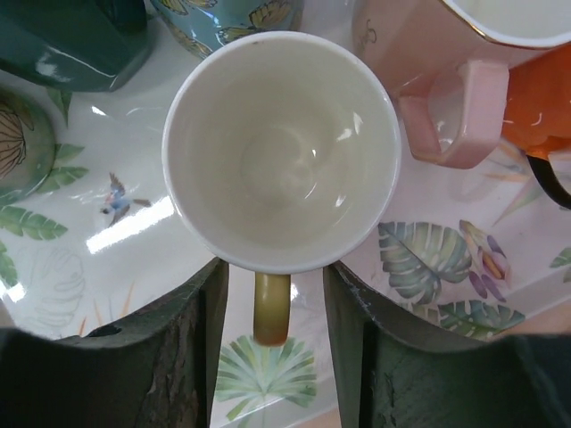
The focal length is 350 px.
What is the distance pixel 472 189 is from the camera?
0.23 meters

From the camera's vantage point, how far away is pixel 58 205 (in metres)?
0.22

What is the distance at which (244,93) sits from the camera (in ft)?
0.41

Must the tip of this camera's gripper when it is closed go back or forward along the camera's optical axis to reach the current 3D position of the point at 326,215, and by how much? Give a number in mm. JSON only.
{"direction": "back", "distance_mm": 19}

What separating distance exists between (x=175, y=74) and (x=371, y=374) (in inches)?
7.92

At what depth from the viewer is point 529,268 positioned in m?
0.23

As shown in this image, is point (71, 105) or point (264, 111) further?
point (71, 105)

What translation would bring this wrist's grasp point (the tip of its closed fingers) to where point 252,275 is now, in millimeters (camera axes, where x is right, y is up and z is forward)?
(-17, -18, 77)

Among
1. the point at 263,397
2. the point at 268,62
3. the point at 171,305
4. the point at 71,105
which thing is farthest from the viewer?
the point at 263,397

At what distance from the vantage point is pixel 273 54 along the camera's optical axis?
0.382 ft

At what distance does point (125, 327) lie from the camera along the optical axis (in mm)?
75

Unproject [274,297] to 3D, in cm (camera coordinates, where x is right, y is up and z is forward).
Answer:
(-0.4, -2.9, 12.8)

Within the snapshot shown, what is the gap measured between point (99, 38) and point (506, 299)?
28.1cm

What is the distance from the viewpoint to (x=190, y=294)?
0.323ft

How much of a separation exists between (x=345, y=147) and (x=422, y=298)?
147 millimetres

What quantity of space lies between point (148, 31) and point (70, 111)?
68mm

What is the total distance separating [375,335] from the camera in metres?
0.07

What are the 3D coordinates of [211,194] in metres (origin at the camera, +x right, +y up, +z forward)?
(-0.027, 0.008, 0.129)

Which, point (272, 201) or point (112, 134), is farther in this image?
point (112, 134)

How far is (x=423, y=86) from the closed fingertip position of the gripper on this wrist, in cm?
10.5

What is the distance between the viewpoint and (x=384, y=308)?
9.1 cm

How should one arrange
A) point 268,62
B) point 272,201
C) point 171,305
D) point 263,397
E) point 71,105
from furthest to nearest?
point 263,397
point 71,105
point 272,201
point 268,62
point 171,305

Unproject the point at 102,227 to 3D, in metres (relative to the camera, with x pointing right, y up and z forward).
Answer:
(-0.116, -0.007, 0.219)

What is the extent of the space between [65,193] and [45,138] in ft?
0.11

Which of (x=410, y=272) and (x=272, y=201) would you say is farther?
(x=410, y=272)

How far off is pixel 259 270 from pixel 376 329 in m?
0.05

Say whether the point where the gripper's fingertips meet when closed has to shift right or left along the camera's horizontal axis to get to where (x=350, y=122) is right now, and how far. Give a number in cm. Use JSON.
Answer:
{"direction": "right", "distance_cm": 2.7}
